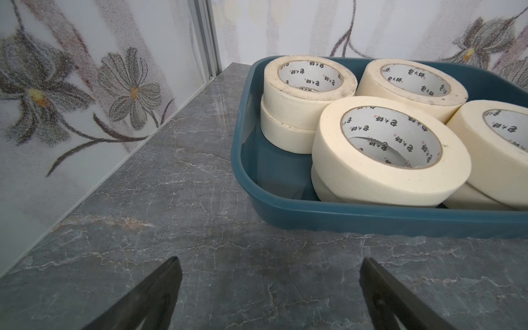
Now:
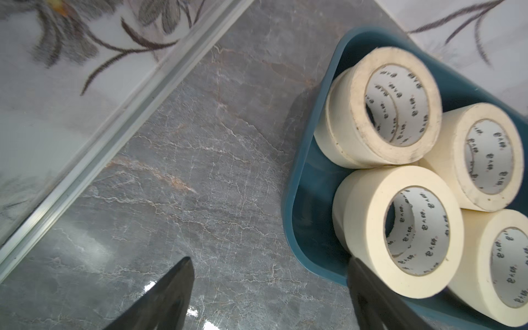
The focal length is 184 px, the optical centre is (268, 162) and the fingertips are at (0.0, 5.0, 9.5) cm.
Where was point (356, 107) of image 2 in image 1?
[274, 81]
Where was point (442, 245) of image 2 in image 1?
[431, 140]
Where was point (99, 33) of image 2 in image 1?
[72, 122]
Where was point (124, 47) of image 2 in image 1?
[96, 136]
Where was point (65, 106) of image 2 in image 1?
[26, 186]
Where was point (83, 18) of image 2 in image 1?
[59, 109]
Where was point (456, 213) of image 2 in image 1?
[419, 113]
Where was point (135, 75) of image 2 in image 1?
[104, 161]
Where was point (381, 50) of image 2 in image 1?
[280, 58]
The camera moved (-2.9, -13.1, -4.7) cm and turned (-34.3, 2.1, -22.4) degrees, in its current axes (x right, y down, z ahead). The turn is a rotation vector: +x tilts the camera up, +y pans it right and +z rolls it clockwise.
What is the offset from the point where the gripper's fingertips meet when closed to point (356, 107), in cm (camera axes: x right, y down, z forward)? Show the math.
Match in image 1: (274, 81)
Lens distortion: small
Corrected for the turn = (274, 81) rotated by (34.3, -2.1, 22.4) degrees = (352, -110)
Shift in y = -110 - 107 = -217 px
Pixels from centre = -110 - 162 = -272 px
Depth = (focal length * move down - pixels from centre * move ahead) / shift = (184 * (-13.1) - (-272) * (-4.7)) / (-217) = (-2410.4 - 1278.4) / (-217) = -3688.8 / (-217) = 17.0 cm
Right of the camera ~ 8.1 cm
Down from the camera ~ -4.8 cm
Offset = (right, down, depth) - fingertips = (8.1, -4.8, 17.0) - (0.0, 5.0, 9.5) = (8.1, -9.8, 7.5) cm
Would closing now pinch that exact spot? no
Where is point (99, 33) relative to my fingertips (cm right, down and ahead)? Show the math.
Match in image 1: (72, 122)
Lens distortion: small
Corrected for the turn = (72, 122) rotated by (34.3, -2.1, 22.4) degrees = (-7, -200)
Shift in y = -200 - 33 = -233 px
Pixels from centre = -200 - 162 = -362 px
Depth = (focal length * move down - pixels from centre * move ahead) / shift = (184 * (-13.1) - (-362) * (-4.7)) / (-233) = (-2410.4 - 1701.4) / (-233) = -4111.8 / (-233) = 17.6 cm
Right of the camera ~ -16.2 cm
Down from the camera ~ -11.6 cm
Offset = (right, down, depth) - fingertips = (-16.2, -11.6, 17.6) - (0.0, 5.0, 9.5) = (-16.2, -16.6, 8.1) cm
Would closing now pinch that exact spot? no
